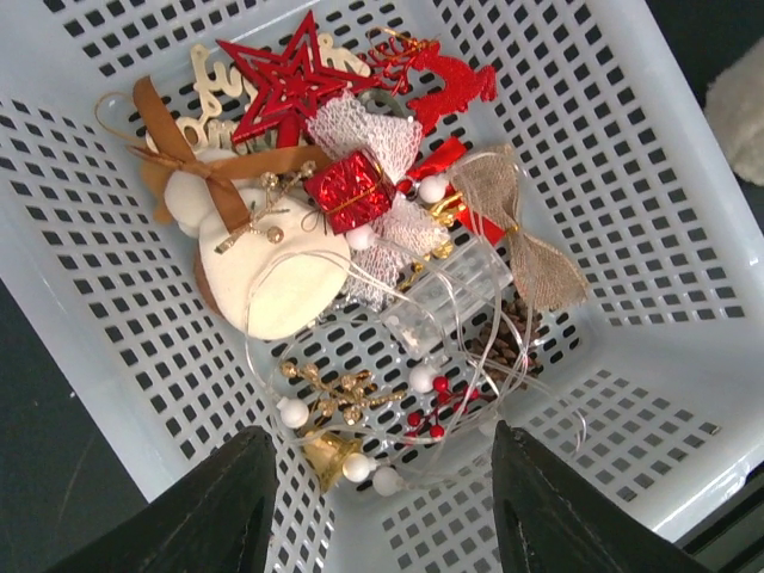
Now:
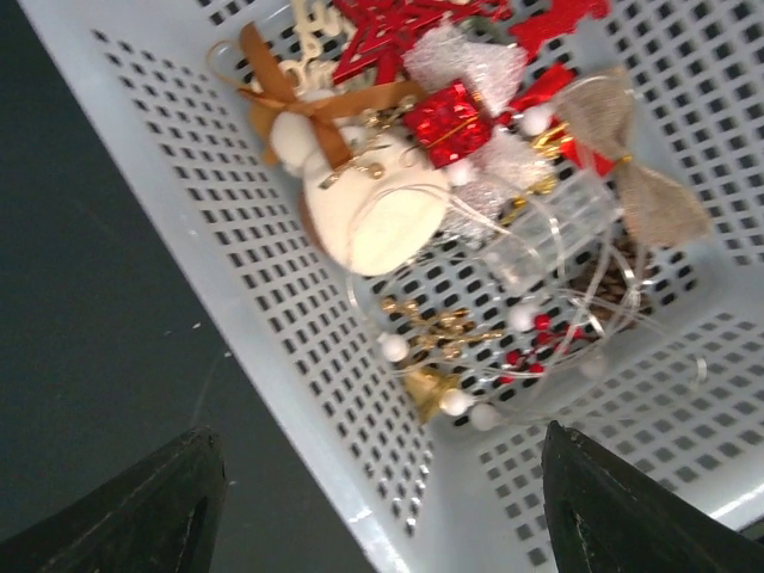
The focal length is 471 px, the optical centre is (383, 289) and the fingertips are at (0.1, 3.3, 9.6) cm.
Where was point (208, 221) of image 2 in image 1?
[83, 292]
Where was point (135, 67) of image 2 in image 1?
[3, 121]
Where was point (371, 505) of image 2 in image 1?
out of view
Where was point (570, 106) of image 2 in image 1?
[463, 178]
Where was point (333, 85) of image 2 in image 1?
[232, 145]
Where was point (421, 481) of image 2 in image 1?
[321, 557]
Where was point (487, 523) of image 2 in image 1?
out of view
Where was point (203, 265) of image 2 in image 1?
[72, 344]
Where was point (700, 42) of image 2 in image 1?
[574, 130]
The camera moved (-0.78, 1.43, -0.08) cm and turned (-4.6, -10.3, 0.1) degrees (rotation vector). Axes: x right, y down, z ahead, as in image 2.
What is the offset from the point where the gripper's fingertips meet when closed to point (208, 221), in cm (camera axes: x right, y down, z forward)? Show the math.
Match in image 1: (83, 292)
Lens distortion: small
With the camera's turn undone = (83, 292) rotated by (4.6, 10.3, -0.1) degrees = (190, 256)
Shift in y = 256 − 221 = 35 px
Pixels from centre = 256 − 289 = -33 px
Depth = (focal length × move down − pixels from centre × move ahead) / shift = (471 × 1.43 − (-33) × (-0.08)) / 35 = (673.53 − 2.64) / 35 = 670.89 / 35 = 19.2 cm
Right of the camera = (x − centre x) × depth / focal length = (208 − 383) × 19.2 / 471 = -7.1 cm
Down from the camera = (y − centre y) × depth / focal length = (221 − 289) × 19.2 / 471 = -2.8 cm
From the fingertips = (right, down, depth) − fingertips = (-7.1, -2.8, 19.2) − (0.1, 3.3, 9.6) = (-7.2, -6.1, 9.6) cm
Is that point where the fingertips would close? no
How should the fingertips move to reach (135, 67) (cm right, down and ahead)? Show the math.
Match in image 1: (3, 121)
Lens distortion: too large to triangulate
Depth ≈ 20.4 cm
Right of the camera ≈ -10.9 cm
Down from the camera ≈ -9.8 cm
From the fingertips = (right, down, depth) − fingertips = (-10.9, -9.8, 20.4) − (0.1, 3.3, 9.6) = (-11.0, -13.1, 10.8) cm
Is that point where the fingertips would close? no
